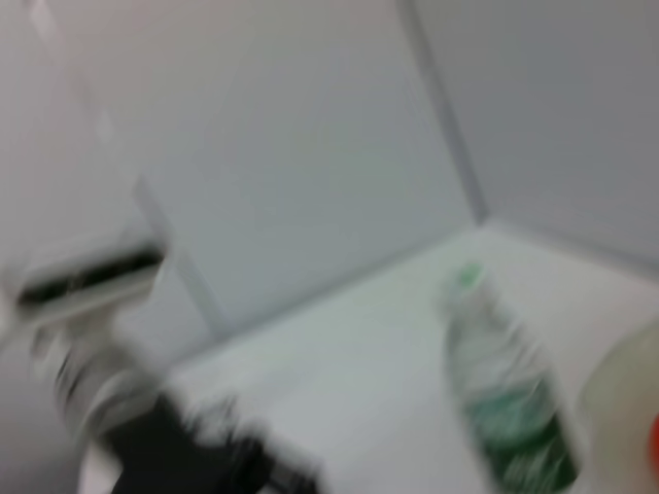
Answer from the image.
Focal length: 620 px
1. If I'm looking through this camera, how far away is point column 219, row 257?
794 mm or so.
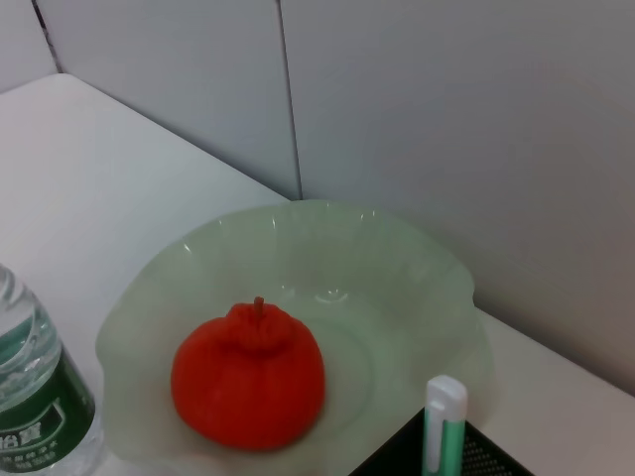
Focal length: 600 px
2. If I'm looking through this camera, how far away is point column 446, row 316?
368 mm or so.
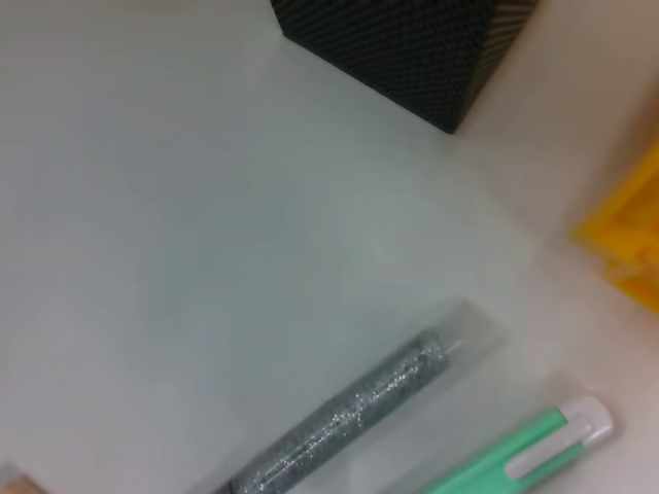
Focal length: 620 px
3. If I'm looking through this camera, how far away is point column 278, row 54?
226 mm or so.
